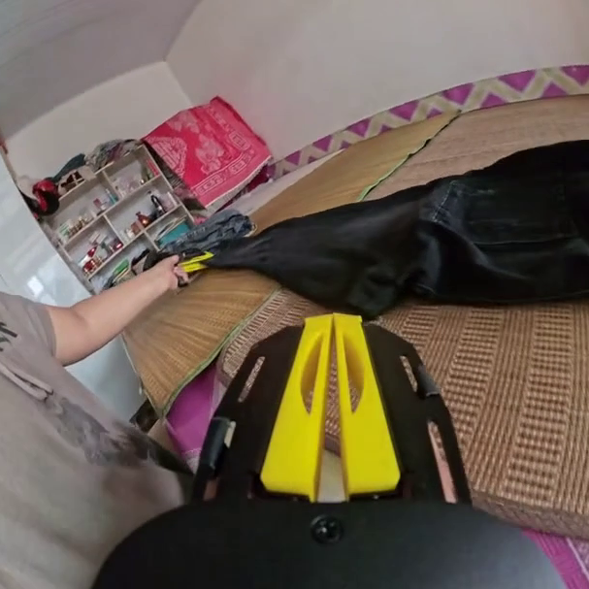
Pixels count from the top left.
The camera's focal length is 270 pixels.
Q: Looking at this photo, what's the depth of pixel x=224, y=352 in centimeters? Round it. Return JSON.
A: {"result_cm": 44}
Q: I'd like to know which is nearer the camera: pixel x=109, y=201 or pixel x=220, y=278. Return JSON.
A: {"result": "pixel x=220, y=278"}
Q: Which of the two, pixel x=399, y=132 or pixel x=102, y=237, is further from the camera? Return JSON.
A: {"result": "pixel x=102, y=237"}
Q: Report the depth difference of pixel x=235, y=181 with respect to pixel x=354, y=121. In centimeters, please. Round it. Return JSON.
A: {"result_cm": 76}
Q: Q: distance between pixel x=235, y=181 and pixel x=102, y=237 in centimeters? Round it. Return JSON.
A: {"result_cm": 160}
